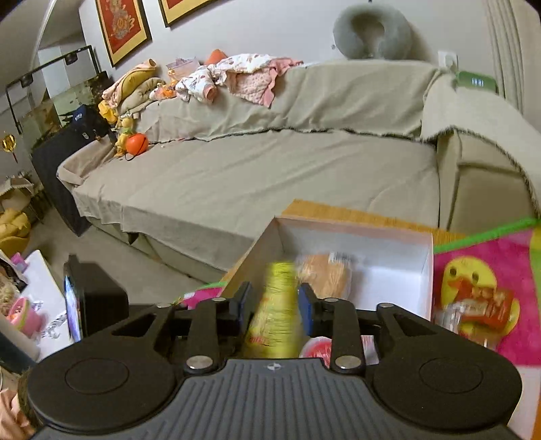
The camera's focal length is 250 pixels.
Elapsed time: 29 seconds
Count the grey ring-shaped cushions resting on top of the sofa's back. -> Just one
closest to cam between the surface at 407,264 and the surface at 360,358? -> surface at 360,358
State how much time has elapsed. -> 29 seconds have elapsed.
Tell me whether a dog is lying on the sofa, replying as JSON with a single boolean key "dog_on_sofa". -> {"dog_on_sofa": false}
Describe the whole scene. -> A black two-fingered gripper reaches over an open white box holding a few items, including something yellow between its fingers. Behind it is a long beige sofa with soft toys and folded cloth on it, and framed pictures hang on the pale wall. A bright pink patterned cloth lies beside the box.
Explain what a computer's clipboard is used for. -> It temporarily holds copied or cut data so that it can be pasted somewhere else.
Depth estimate for the surface at 81,302, please. (Unit: centimetres) No need to be exact. Number only. -> 10
Range to the yellow packet seen at 276,315? (Unit: centimetres) No need to be exact. Number only. -> 24
